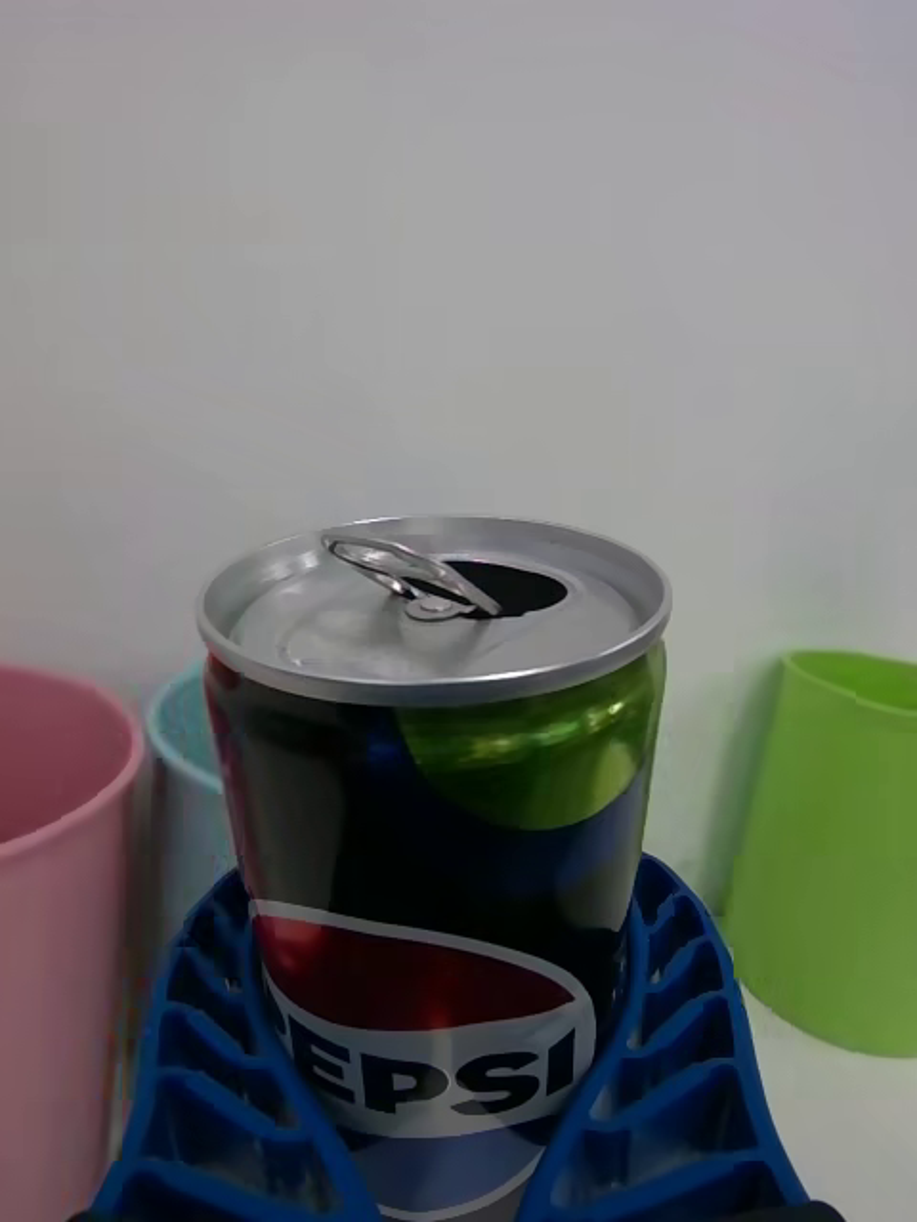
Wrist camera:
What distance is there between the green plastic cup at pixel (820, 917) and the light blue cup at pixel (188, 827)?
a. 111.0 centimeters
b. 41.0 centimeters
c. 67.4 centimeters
b.
